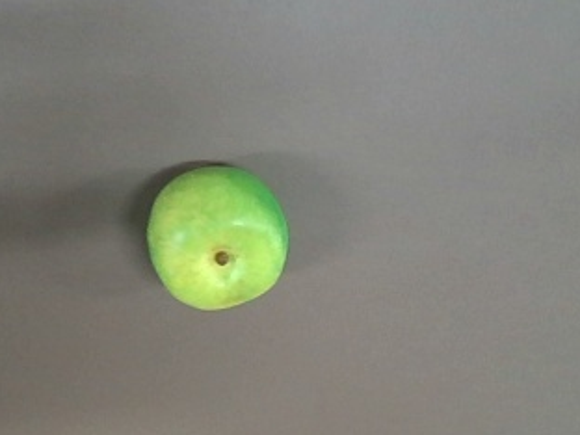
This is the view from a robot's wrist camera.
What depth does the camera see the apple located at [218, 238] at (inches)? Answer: Estimated at 15.6 inches.
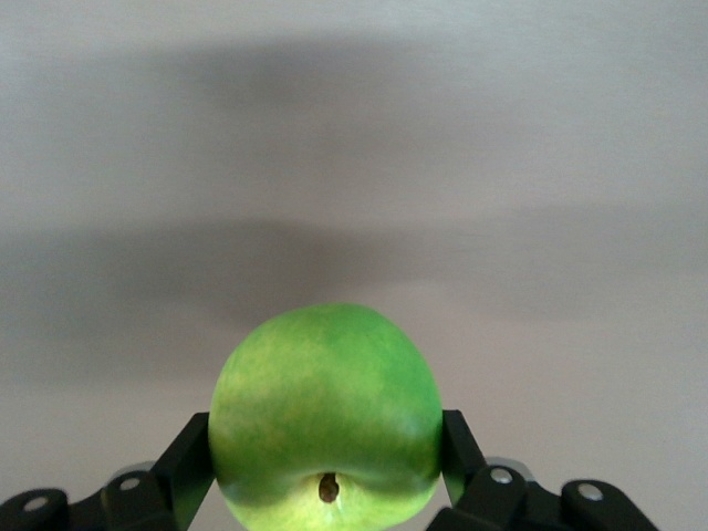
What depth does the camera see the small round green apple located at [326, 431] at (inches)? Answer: Estimated at 5.0 inches.
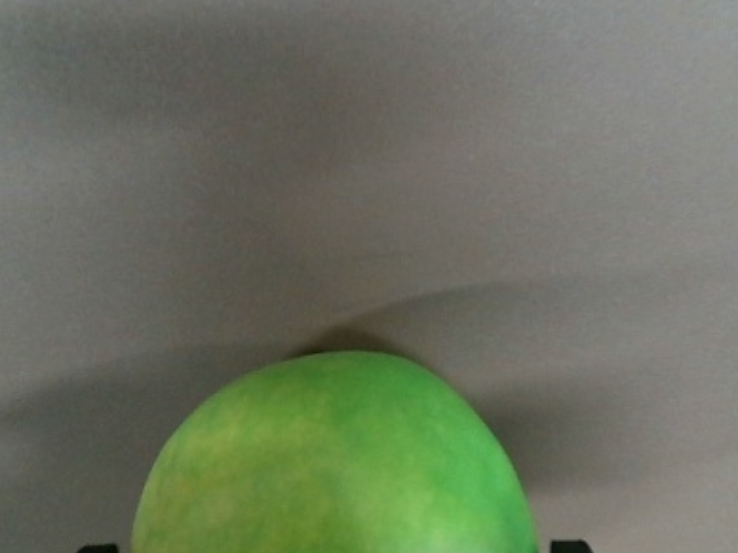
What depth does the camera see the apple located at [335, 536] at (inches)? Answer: Estimated at 4.9 inches.
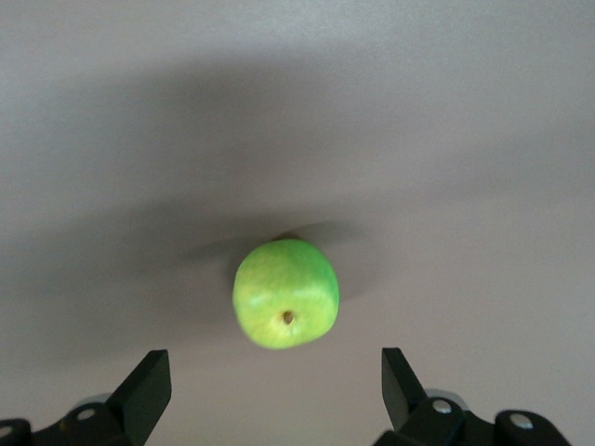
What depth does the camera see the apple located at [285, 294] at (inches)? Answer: Estimated at 10.1 inches.
